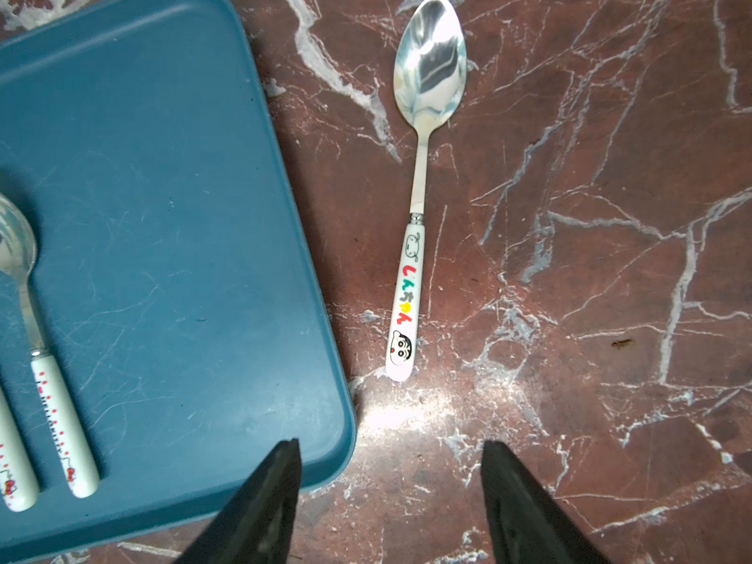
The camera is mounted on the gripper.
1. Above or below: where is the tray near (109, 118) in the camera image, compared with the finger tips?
above
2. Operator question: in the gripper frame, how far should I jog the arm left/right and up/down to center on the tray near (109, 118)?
162 millimeters to the left, 83 millimeters up
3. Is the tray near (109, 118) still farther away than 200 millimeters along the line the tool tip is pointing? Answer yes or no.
no
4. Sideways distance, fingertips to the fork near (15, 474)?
226 millimeters to the left
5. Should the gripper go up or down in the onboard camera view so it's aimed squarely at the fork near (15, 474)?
down
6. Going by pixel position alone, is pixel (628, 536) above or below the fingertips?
below
